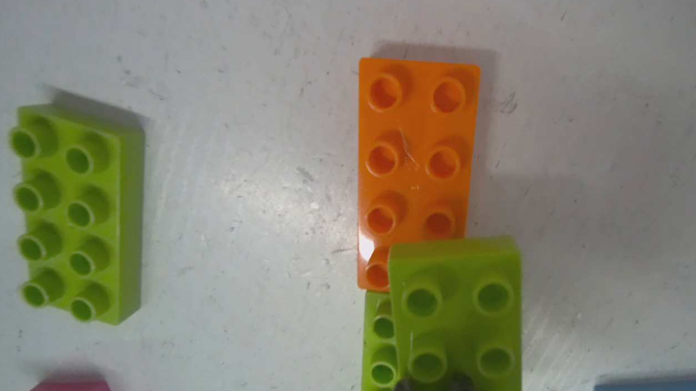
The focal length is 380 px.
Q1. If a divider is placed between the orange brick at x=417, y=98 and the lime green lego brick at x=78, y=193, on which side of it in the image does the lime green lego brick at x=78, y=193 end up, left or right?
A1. left

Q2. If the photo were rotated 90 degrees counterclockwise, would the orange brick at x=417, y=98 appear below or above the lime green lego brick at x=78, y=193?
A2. above

